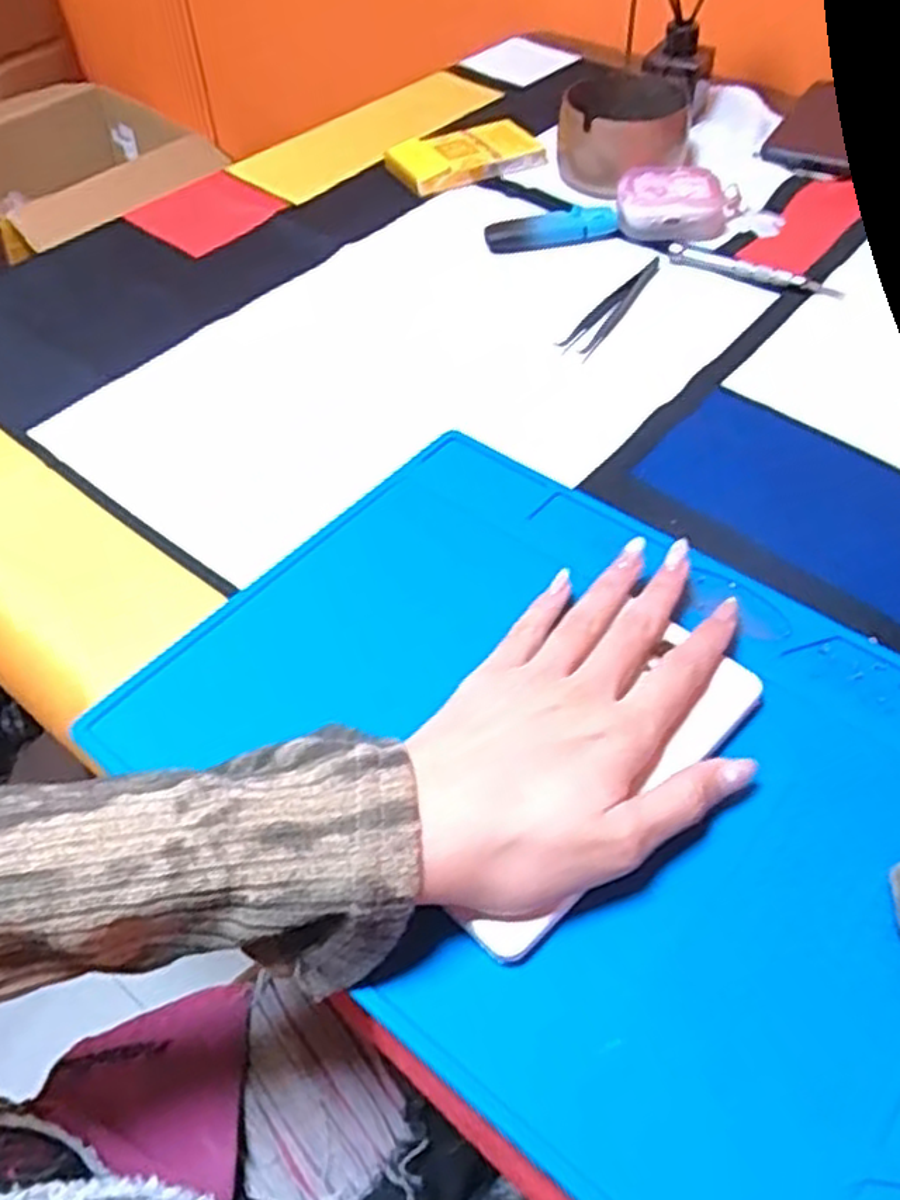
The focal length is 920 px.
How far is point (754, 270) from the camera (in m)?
0.539
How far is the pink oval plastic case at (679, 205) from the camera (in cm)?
58.4
